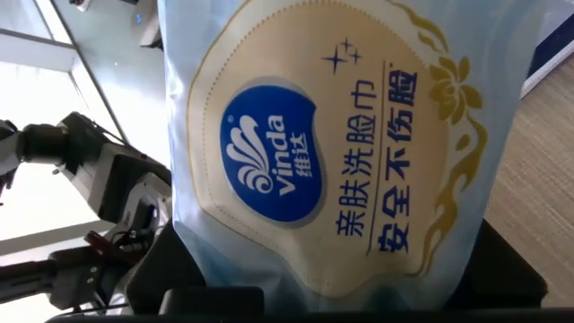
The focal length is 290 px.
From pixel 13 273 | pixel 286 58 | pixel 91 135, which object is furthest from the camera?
pixel 91 135

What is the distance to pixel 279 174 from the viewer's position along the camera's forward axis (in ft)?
0.21

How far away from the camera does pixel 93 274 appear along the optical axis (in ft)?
1.50

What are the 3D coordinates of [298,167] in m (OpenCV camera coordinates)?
(0.003, 0.002, 0.065)

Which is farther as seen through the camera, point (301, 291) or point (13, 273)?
point (13, 273)

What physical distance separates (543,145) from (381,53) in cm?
25.4

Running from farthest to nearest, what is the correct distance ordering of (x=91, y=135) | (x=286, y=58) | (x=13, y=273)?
(x=91, y=135) → (x=13, y=273) → (x=286, y=58)

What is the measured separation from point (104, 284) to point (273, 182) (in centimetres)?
54.0

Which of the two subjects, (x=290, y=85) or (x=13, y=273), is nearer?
(x=290, y=85)

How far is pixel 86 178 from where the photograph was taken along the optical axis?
615 mm

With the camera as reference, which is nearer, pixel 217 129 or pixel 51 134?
pixel 217 129

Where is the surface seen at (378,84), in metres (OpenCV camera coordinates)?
(0.019, -0.015, 0.060)

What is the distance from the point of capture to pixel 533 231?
0.784 ft

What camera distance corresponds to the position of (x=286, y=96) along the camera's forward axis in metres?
0.06

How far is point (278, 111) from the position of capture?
0.06 meters

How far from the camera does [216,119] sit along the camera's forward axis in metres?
0.07

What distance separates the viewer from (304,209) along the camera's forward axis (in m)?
0.07

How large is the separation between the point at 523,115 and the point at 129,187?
59.6 centimetres

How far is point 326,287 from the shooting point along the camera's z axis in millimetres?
69

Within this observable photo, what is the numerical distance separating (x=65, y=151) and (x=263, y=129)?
0.75 metres

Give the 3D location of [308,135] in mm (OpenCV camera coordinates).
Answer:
(5, -5, 63)
